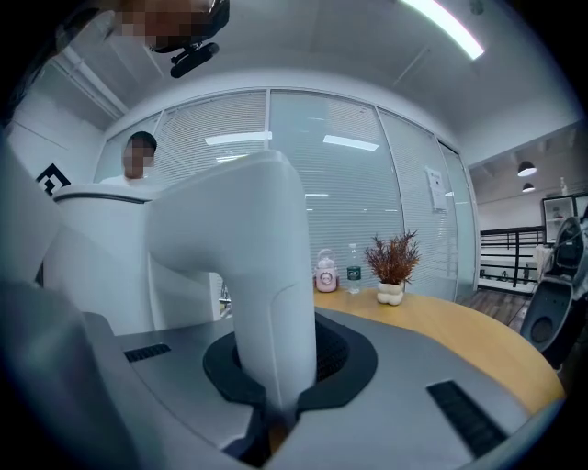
How far is the point at column 343, row 249 from me, looking through this camera? (in inches)
The camera is 34.6 inches from the point at column 343, row 249.

Find out if the point at column 320, row 145 is farther than 80 inches from the camera
True or false?
False

Locate a small bottle and estimate the distance from the camera (inches).
column 355, row 273, 22.6 inches

